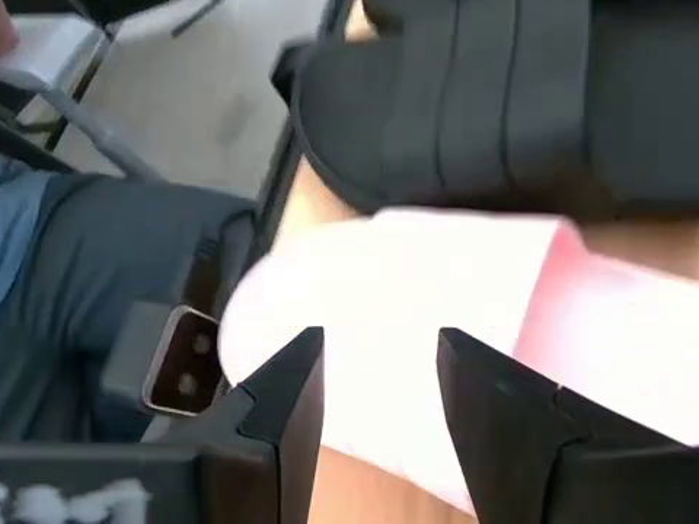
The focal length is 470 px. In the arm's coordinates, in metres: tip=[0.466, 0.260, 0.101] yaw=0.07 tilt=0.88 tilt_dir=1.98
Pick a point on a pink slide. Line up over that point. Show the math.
Pink slide: at (449, 307)
Spot straight below the gripper: (433, 393)
Error right in the image ≈ 0.011 m
Error up in the image ≈ 0.024 m
Image right, in the arm's axes = (cos(yaw), sin(yaw)) = (cos(0.07), sin(0.07)) = (0.998, 0.070)
Image up, in the arm's axes = (-sin(yaw), cos(yaw)) = (-0.070, 0.998)
Move = error right · image right + error up · image up = 0.011 · (0.998, 0.070) + 0.024 · (-0.070, 0.998) = (0.009, 0.025) m
Target = tip + move = (0.466, 0.260) + (0.009, 0.025) = (0.475, 0.285) m
Length of the move = √(0.009² + 0.025²) = 0.027 m
Already lined up (within 0.02 m)? 0.027 ≥ 0.02, so no
